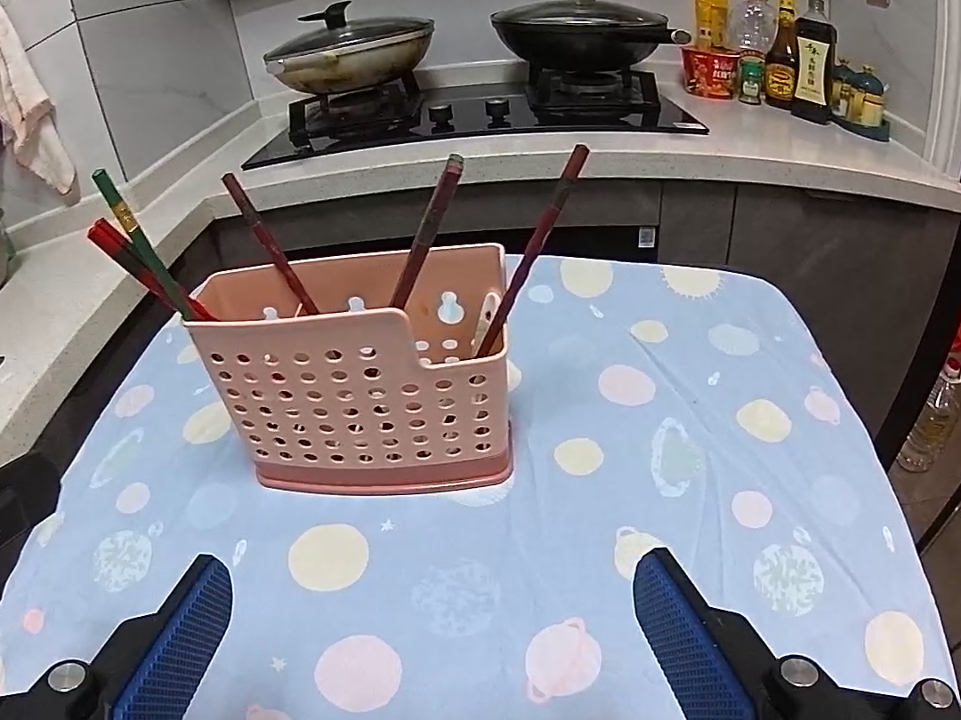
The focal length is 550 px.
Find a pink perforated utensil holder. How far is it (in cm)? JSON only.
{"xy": [359, 399], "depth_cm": 31.4}
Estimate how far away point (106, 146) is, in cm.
68.5
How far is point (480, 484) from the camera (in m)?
0.362
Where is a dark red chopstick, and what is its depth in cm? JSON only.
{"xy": [577, 155], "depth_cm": 26.7}
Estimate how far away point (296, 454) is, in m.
0.357
